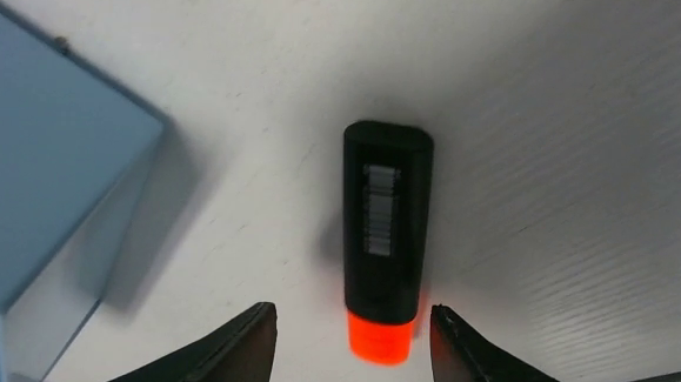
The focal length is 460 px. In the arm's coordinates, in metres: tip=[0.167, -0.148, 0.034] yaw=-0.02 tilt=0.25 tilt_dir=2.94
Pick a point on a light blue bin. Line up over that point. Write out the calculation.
Light blue bin: pixel (59, 199)
Where the gripper would land: (360, 285)
Gap right in the image: about -0.068 m
Gap up in the image: about 0.049 m
Image right, in the arm's axes = (cos(yaw), sin(yaw)) = (cos(-0.02), sin(-0.02)) = (1.000, -0.020)
Image up, in the arm's axes = (-sin(yaw), cos(yaw)) = (0.020, 1.000)
Move = gap right * image right + gap up * image up = -0.068 * (1.000, -0.020) + 0.049 * (0.020, 1.000) = (-0.067, 0.050) m
Target = tip + move = (0.167, -0.148) + (-0.067, 0.050) = (0.100, -0.098) m
Distance to move = sqrt((-0.067)^2 + 0.050^2) = 0.084 m
Already lined up (within 0.02 m)? 0.084 >= 0.02, so no
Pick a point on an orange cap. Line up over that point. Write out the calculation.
Orange cap: pixel (380, 340)
Where the gripper would land: (360, 285)
Gap right in the image: about 0.008 m
Gap up in the image: about -0.031 m
Image right, in the arm's axes = (cos(yaw), sin(yaw)) = (cos(-0.02), sin(-0.02)) = (1.000, -0.020)
Image up, in the arm's axes = (-sin(yaw), cos(yaw)) = (0.020, 1.000)
Move = gap right * image right + gap up * image up = 0.008 * (1.000, -0.020) + (-0.031) * (0.020, 1.000) = (0.007, -0.031) m
Target = tip + move = (0.167, -0.148) + (0.007, -0.031) = (0.174, -0.179) m
Distance to move = sqrt(0.007^2 + (-0.031)^2) = 0.032 m
Already lined up (within 0.02 m)? 0.032 >= 0.02, so no
